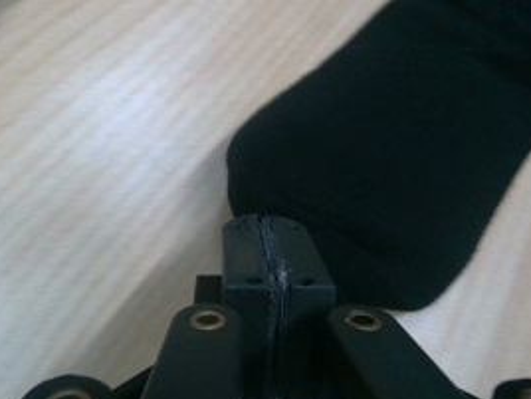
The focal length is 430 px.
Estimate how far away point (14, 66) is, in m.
0.14
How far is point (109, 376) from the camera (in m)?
0.11
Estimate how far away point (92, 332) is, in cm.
11.0
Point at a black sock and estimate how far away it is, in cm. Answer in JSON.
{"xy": [379, 155], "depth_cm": 14.7}
